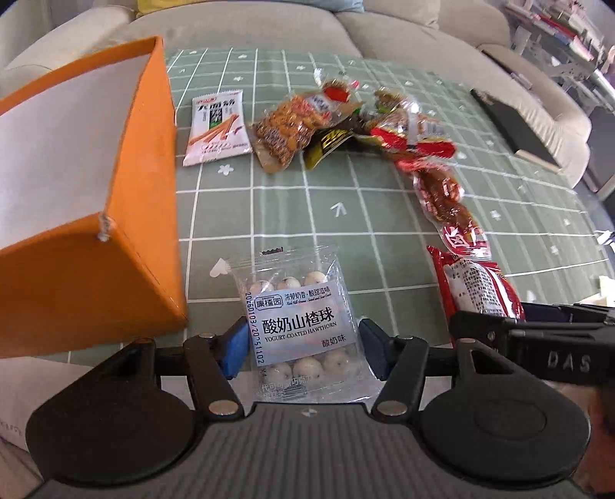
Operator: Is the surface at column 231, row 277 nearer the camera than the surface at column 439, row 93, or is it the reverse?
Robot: the surface at column 231, row 277
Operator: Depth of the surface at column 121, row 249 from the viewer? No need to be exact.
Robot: approximately 83 millimeters
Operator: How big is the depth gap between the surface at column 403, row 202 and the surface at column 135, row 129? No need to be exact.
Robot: approximately 146 millimeters
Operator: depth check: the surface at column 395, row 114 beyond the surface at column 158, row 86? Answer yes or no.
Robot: yes
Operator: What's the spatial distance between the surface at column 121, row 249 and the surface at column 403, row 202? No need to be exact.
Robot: approximately 235 millimeters
